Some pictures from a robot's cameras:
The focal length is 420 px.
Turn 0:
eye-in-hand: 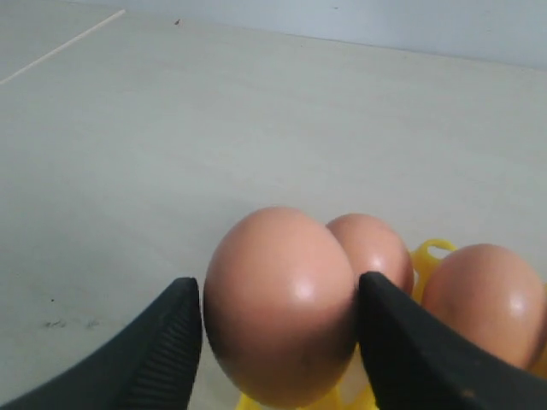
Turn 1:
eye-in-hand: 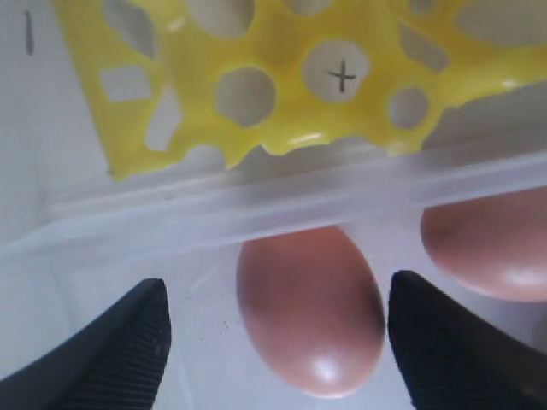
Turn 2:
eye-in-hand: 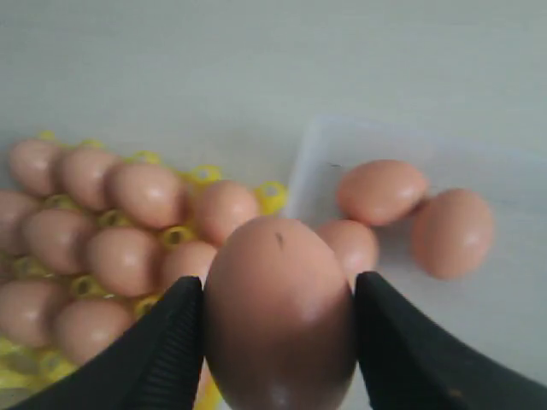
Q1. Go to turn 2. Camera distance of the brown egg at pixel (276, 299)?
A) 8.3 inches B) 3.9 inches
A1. B

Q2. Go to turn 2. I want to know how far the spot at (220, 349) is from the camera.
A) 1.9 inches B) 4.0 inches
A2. B

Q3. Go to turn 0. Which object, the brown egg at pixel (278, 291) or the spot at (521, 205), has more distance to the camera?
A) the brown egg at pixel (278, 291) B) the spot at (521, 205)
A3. B

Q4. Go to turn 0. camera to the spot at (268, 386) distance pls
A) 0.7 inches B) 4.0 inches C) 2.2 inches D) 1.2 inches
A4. B

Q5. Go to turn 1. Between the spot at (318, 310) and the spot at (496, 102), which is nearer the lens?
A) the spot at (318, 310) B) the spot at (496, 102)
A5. A

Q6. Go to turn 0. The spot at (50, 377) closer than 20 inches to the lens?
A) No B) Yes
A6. B

